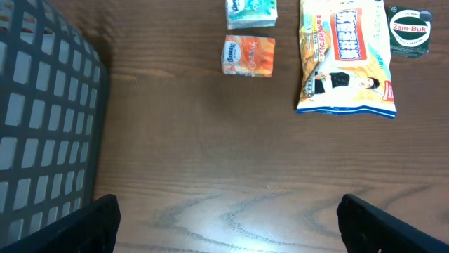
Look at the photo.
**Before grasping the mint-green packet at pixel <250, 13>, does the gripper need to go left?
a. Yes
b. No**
b

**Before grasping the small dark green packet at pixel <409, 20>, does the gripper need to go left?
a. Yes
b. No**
b

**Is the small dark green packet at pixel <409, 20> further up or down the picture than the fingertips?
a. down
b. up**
b

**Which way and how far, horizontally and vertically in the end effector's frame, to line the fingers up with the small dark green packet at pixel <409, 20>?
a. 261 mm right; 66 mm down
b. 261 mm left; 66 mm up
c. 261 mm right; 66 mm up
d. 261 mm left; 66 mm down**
c

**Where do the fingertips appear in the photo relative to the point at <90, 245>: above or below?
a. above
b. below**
a

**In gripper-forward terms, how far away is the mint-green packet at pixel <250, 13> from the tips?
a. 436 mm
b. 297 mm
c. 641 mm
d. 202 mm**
b

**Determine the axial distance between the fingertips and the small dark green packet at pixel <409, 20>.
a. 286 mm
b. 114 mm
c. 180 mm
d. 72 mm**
a

